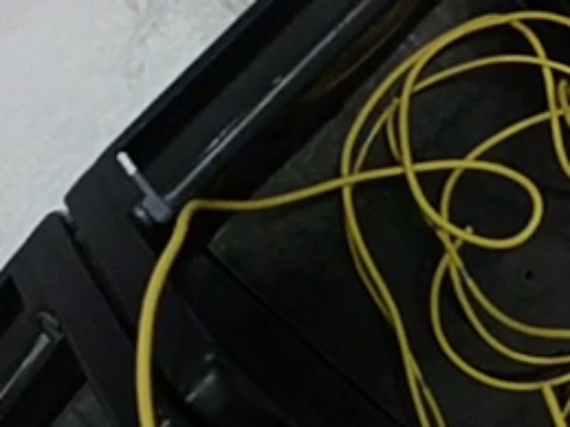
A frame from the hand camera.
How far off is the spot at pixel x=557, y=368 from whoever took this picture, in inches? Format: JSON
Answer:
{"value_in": 7.0}
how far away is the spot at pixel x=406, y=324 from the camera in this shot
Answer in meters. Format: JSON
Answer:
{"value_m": 0.176}
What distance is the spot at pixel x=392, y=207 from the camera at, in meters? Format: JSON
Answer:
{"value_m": 0.176}
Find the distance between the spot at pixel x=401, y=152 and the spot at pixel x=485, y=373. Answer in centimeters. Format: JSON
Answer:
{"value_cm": 5.7}
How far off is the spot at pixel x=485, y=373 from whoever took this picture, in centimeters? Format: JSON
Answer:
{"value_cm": 17.6}
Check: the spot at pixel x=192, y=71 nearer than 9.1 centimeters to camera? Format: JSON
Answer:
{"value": false}
